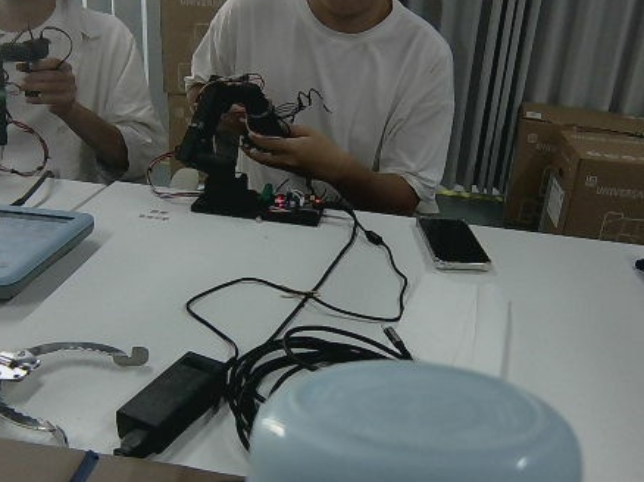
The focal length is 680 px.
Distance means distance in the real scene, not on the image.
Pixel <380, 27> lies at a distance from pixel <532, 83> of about 2.09 metres.
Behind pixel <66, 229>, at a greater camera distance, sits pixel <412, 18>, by 0.45 metres.
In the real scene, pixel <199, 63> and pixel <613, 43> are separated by 2.26 metres, point to point.
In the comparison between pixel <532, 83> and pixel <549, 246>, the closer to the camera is pixel <549, 246>.
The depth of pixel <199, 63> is 1.48 metres.
